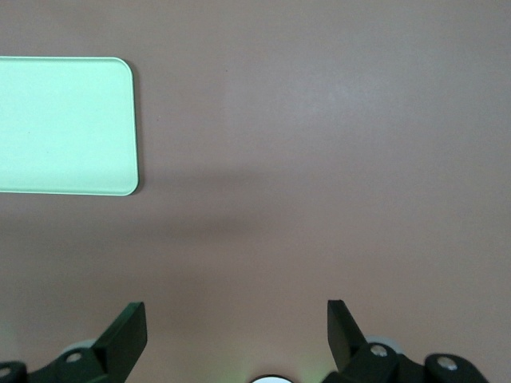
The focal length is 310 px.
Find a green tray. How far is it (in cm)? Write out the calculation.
Position in the image: (68, 139)
Edges: (69, 57), (69, 193)
Size in pixels = 193 − 57 = 136 px
Actual size ≈ 26.7 cm
Depth = focal length × actual size / size in pixels = 310 × 26.7 / 136 = 60.9 cm
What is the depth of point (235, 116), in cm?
59.0
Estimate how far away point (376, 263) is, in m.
0.632
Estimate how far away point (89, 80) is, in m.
0.590
